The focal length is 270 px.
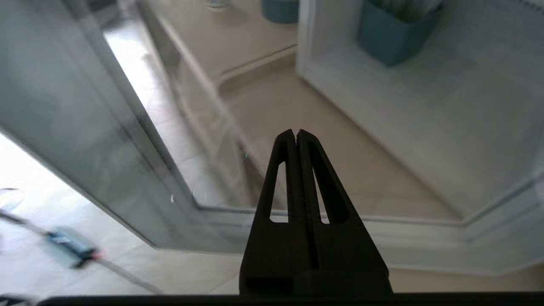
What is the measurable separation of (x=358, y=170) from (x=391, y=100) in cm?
10.8

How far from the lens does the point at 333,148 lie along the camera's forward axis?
0.416 m

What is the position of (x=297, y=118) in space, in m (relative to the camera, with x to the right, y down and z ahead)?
(0.037, -0.055, 0.452)

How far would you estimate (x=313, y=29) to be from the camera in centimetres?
41.3

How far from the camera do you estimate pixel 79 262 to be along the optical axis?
1.171m

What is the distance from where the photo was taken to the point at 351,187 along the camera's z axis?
14.98 inches

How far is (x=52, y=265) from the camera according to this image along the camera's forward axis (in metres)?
1.184

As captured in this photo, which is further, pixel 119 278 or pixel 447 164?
pixel 119 278

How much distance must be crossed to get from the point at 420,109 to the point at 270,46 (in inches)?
12.43

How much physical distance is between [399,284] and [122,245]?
4.068 feet

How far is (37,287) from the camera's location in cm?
113.9

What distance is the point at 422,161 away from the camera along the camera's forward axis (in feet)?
1.147

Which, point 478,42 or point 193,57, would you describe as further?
point 193,57

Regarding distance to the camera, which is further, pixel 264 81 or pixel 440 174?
pixel 264 81

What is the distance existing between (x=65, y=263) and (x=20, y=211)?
1.450 ft

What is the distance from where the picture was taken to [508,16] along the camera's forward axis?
15.20 inches

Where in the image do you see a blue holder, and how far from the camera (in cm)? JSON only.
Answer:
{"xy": [392, 36], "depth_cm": 39.8}

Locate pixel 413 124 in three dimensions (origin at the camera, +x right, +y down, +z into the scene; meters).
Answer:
(0.184, -0.036, 0.371)
